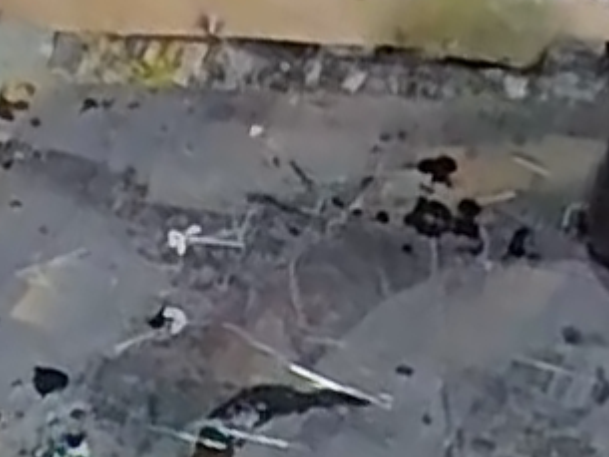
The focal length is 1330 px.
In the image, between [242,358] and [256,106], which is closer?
[242,358]

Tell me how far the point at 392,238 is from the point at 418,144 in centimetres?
7.9

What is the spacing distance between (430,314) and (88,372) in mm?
206

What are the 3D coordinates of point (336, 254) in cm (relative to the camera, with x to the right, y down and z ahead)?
(2.0, 1.6, 83.3)

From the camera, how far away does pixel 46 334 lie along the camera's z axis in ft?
2.519

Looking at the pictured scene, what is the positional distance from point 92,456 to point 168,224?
0.562 ft

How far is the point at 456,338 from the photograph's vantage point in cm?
79.1

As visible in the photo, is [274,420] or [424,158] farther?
[424,158]

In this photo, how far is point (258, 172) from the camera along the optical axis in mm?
867

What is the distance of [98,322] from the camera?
0.779 m

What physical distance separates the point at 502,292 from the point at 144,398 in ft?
0.747

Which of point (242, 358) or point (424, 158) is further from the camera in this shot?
point (424, 158)

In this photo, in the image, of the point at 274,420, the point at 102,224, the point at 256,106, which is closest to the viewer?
the point at 274,420

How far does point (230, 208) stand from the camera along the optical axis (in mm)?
843

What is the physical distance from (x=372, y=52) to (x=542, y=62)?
0.122 metres

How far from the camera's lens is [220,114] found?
0.910 metres

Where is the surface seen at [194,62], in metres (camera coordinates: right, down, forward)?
(-0.081, -0.122, 0.973)

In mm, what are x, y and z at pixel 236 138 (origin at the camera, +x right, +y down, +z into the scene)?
(-46, -60, 889)

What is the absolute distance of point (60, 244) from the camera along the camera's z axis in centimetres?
80.9

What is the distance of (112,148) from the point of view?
874 millimetres

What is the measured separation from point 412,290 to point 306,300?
2.53 inches

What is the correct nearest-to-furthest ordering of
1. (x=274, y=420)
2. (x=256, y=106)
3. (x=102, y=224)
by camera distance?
(x=274, y=420)
(x=102, y=224)
(x=256, y=106)

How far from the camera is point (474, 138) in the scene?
90.6 centimetres
